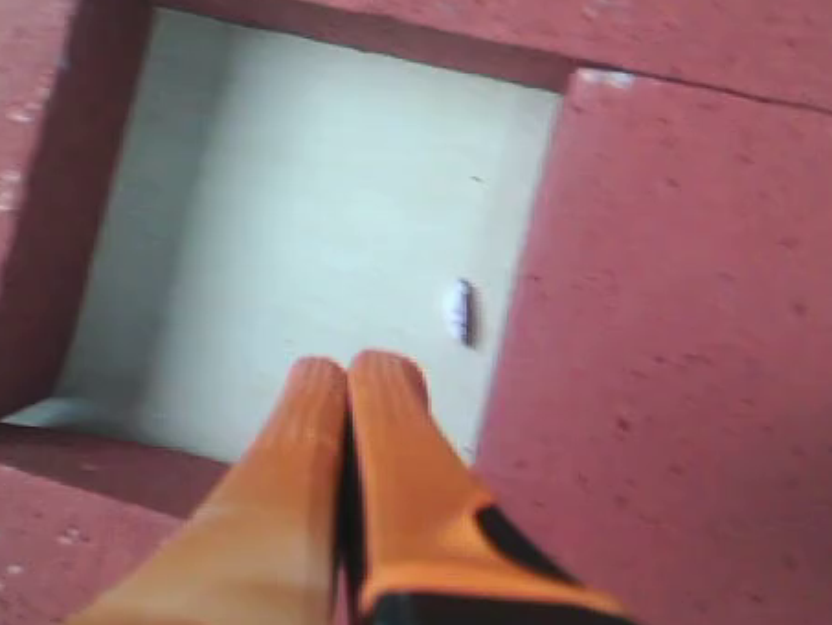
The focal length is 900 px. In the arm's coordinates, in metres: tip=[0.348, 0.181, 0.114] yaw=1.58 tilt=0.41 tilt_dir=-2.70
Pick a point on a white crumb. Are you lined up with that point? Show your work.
White crumb: at (463, 313)
Where the gripper would land: (426, 304)
Offset right in the picture ≈ 0.010 m
Offset up in the picture ≈ -0.002 m
Picture right, in the arm's axes = (cos(yaw), sin(yaw)) = (cos(1.58), sin(1.58)) = (-0.009, 1.000)
Picture up, in the arm's axes = (-sin(yaw), cos(yaw)) = (-1.000, -0.009)
Move = offset right · picture right + offset up · picture up = 0.010 · (-0.009, 1.000) + (-0.002) · (-1.000, -0.009) = (0.002, 0.010) m
Goal = tip + move = (0.348, 0.181) + (0.002, 0.010) = (0.350, 0.191) m
Distance to move = √(0.002² + 0.010²) = 0.010 m
Lined up (within 0.02 m)? 0.010 < 0.02, so yes
